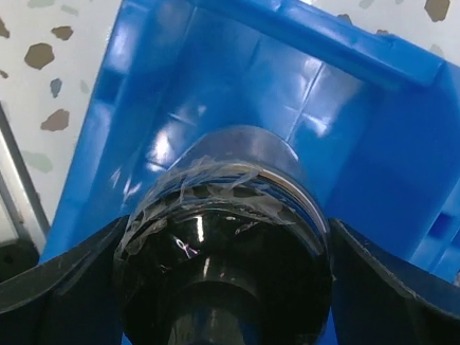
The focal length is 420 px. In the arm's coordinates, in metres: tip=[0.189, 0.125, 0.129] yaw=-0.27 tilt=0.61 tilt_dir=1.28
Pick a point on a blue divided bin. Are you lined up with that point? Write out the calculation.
Blue divided bin: at (396, 133)
Where the gripper would land if lowered vertically: (229, 227)
Gap right in the picture ≈ 0.089 m
Gap up in the picture ≈ 0.021 m
Picture right, in the arm's axes = (cos(yaw), sin(yaw)) = (cos(-0.27), sin(-0.27)) = (0.964, -0.267)
Picture up, in the arm's axes = (-sin(yaw), cos(yaw)) = (0.267, 0.964)
Move = gap right × picture right + gap up × picture up = 0.089 × (0.964, -0.267) + 0.021 × (0.267, 0.964) = (0.091, -0.004) m
Goal = tip + move = (0.189, 0.125) + (0.091, -0.004) = (0.280, 0.121) m
Distance to move = √(0.091² + (-0.004)²) = 0.091 m
Lined up (within 0.02 m)? 0.091 ≥ 0.02, so no
